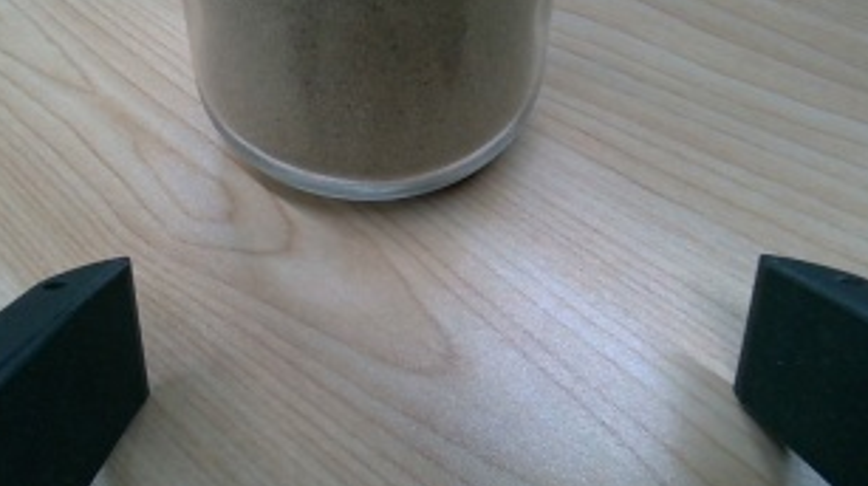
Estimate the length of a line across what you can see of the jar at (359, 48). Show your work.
Physical size ≈ 5.2 cm
Endpoints: (193, 48), (544, 48)
Size in pixels = 544 − 193 = 351 px
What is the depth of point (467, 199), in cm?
10.7
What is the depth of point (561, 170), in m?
0.112
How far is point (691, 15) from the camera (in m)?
0.142
